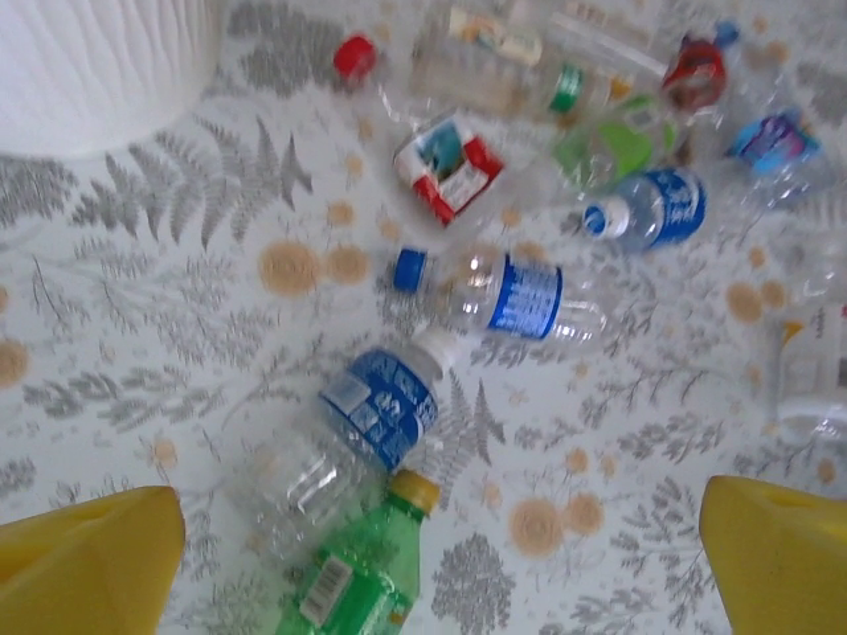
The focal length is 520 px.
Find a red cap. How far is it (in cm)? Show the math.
Location: (354, 60)
Edges: (340, 73), (371, 42)
Size in the image = √((371 - 340)² + (73 - 42)²) = 44 px
Actual size ≈ 3.1 cm
Depth = focal length · actual size / size in the image = 520 · 3.1 / 44 = 36.6 cm
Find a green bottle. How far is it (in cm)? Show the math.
Location: (360, 589)
Edges: (325, 542), (418, 593)
Size in the image = √((418 - 325)² + (593 - 542)²) = 106 px
Actual size ≈ 5.8 cm
Depth = focal length · actual size / size in the image = 520 · 5.8 / 106 = 28.5 cm
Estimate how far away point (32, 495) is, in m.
0.284
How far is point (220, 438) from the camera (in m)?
0.318
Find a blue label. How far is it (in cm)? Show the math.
Location: (531, 291)
Edges: (518, 335), (537, 262)
Size in the image = √((537 - 518)² + (335 - 262)²) = 75 px
Actual size ≈ 5.1 cm
Depth = focal length · actual size / size in the image = 520 · 5.1 / 75 = 35.4 cm
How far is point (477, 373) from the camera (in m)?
0.379
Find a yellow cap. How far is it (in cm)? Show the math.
Location: (410, 486)
Edges: (393, 476), (436, 502)
Size in the image = √((436 - 393)² + (502 - 476)²) = 50 px
Actual size ≈ 3.0 cm
Depth = focal length · actual size / size in the image = 520 · 3.0 / 50 = 31.2 cm
